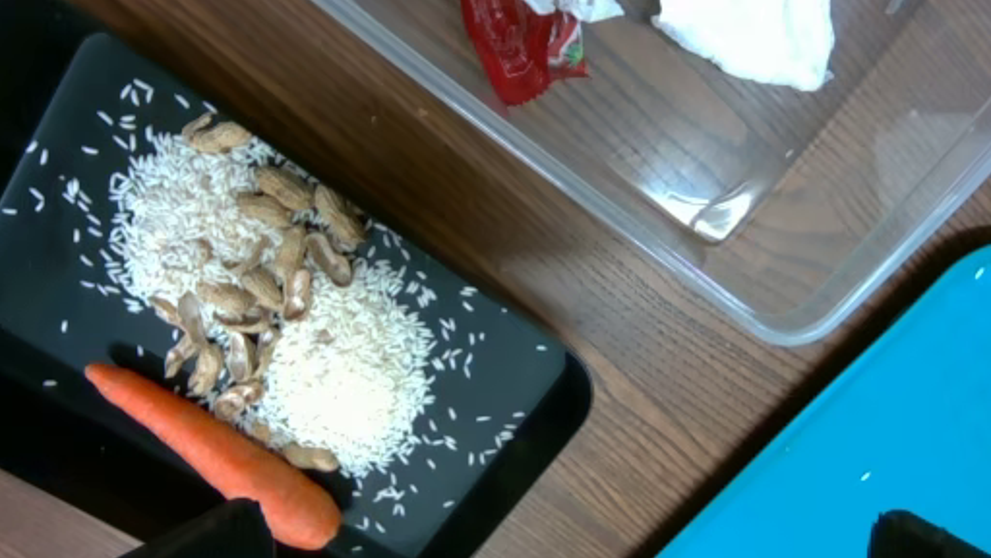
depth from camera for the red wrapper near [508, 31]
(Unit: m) 0.231
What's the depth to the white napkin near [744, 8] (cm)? 25.0
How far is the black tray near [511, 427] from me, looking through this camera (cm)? 31.4
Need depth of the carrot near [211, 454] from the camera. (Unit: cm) 29.1
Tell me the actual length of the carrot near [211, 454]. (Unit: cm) 12.6
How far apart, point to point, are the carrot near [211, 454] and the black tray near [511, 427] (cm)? 14.0
